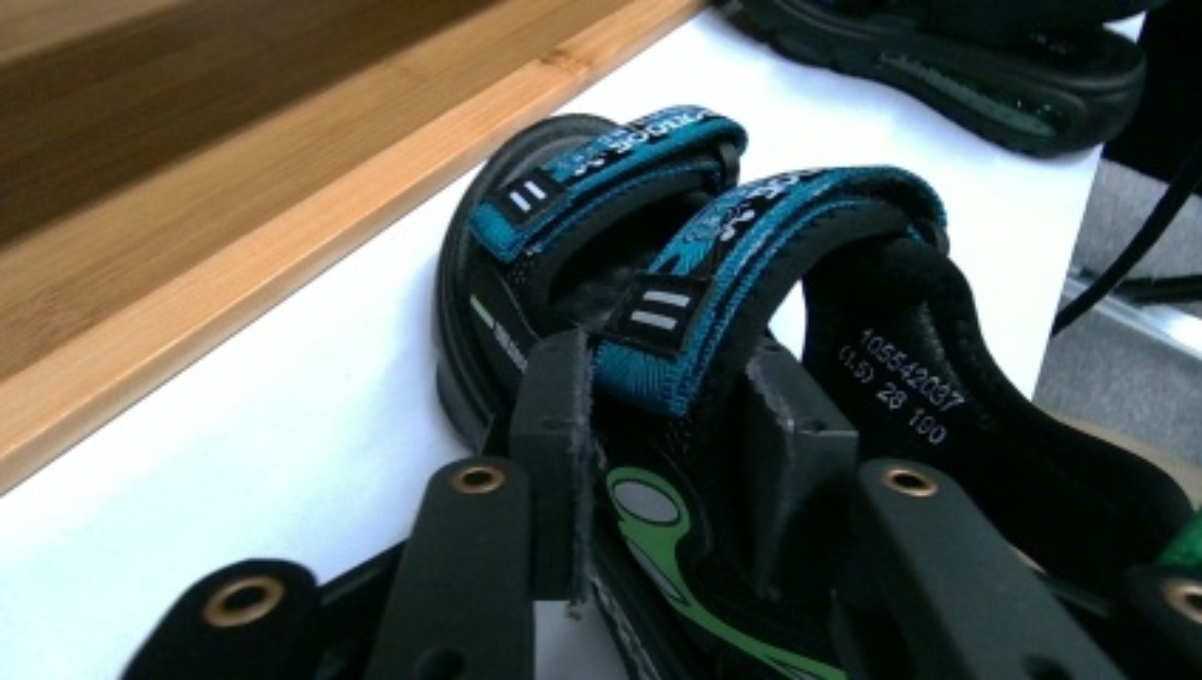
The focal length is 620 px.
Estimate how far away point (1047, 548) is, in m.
0.10
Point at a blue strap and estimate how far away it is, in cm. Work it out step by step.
Position in the image: (647, 148)
Opposite edges: (478, 232), (730, 122)
Apparent size = √((730 − 478)² + (232 − 122)²) = 275 px
Actual size ≈ 5.7 cm
Depth = focal length × actual size ÷ apparent size = 620 × 5.7 ÷ 275 = 12.9 cm
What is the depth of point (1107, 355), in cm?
110.4
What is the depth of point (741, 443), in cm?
8.3
